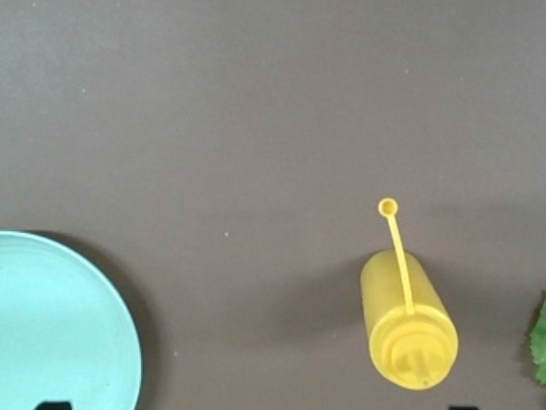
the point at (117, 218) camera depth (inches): 19
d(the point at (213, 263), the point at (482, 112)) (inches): 9
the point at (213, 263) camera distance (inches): 19
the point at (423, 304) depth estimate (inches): 13
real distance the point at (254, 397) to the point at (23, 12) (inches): 13
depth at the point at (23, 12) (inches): 19
